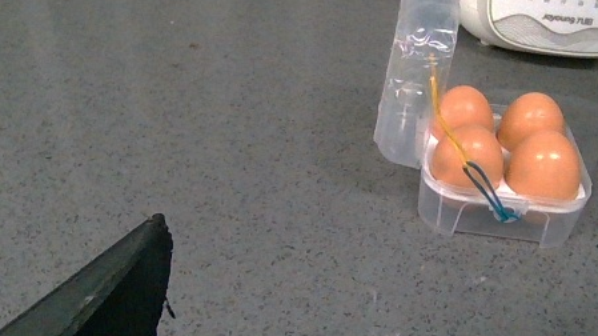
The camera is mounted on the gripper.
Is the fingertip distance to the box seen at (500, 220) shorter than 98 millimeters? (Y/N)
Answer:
N
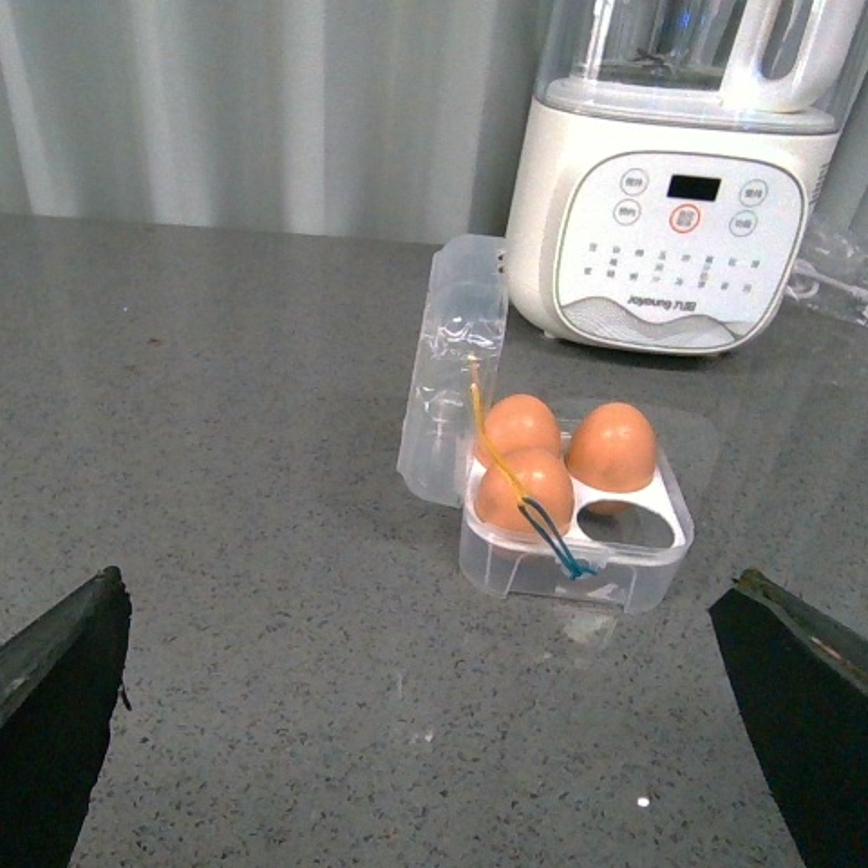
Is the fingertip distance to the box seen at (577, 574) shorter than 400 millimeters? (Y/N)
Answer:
Y
